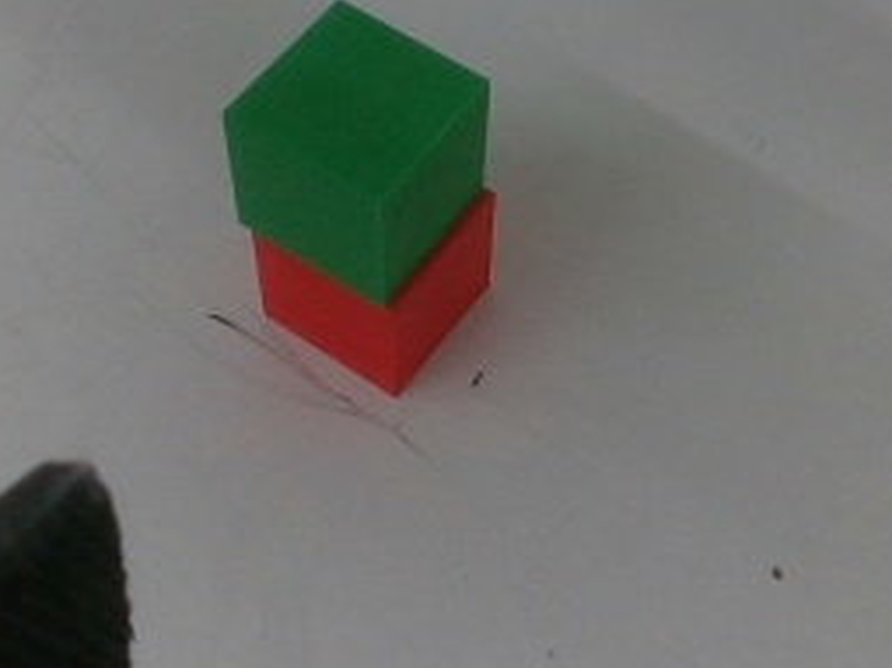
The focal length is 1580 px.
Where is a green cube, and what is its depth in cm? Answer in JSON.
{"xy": [358, 120], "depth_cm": 40.8}
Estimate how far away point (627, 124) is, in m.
0.542
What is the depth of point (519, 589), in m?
0.448
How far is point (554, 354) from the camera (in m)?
0.492
